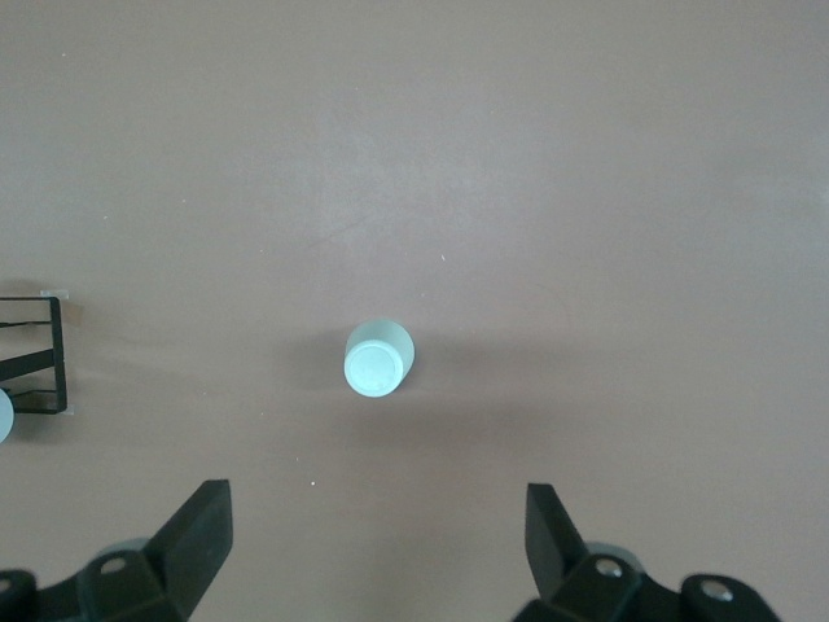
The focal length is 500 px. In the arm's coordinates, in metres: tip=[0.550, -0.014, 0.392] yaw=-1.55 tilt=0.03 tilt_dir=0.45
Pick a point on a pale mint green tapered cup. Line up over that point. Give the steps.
Pale mint green tapered cup: at (381, 346)
Spot straight below the gripper: (409, 336)
Gap right in the image ≈ -0.024 m
Gap up in the image ≈ 0.001 m
Image right, in the arm's axes = (cos(yaw), sin(yaw)) = (cos(-1.55), sin(-1.55)) = (0.021, -1.000)
Image up, in the arm's axes = (-sin(yaw), cos(yaw)) = (1.000, 0.021)
Move = gap right * image right + gap up * image up = -0.024 * (0.021, -1.000) + 0.001 * (1.000, 0.021) = (0.000, 0.024) m
Target = tip + move = (0.550, -0.014) + (0.000, 0.024) = (0.550, 0.010) m
Length of the move = sqrt(0.000^2 + 0.024^2) = 0.024 m
Lined up to begin with (within 0.02 m)? 0.024 >= 0.02, so no
